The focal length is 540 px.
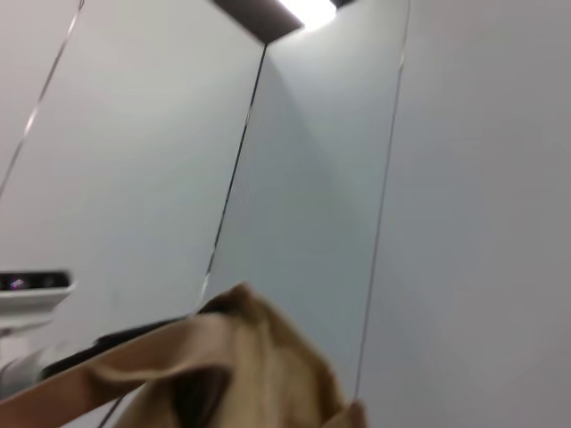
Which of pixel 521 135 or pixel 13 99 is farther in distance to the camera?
pixel 13 99

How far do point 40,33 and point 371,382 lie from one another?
0.785 meters

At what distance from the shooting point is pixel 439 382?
0.648m

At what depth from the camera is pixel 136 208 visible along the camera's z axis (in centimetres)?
102.1

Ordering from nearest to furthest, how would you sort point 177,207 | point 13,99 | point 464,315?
point 464,315 < point 13,99 < point 177,207

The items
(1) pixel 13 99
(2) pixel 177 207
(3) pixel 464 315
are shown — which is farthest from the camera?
(2) pixel 177 207

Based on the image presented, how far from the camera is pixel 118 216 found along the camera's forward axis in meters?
0.994

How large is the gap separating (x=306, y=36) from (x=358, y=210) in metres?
0.531

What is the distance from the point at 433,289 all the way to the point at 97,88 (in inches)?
27.40

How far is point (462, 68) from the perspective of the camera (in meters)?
0.826

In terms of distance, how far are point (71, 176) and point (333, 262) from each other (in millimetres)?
476

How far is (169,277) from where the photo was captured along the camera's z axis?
105.2 cm

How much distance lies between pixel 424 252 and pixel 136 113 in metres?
0.623

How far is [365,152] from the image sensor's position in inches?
35.93

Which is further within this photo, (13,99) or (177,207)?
(177,207)

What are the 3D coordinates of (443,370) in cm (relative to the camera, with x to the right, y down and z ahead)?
(18.2, 18.6, 65.1)

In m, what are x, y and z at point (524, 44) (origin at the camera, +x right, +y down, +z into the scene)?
(0.324, -0.239, 0.759)

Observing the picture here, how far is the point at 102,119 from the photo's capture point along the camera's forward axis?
39.22 inches

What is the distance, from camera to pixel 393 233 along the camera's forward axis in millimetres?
793

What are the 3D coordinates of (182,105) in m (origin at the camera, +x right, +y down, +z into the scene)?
(-0.228, -0.229, 1.130)

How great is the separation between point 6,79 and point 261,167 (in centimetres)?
48.5

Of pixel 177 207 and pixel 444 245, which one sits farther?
pixel 177 207

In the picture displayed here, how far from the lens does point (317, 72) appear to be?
1.125 metres
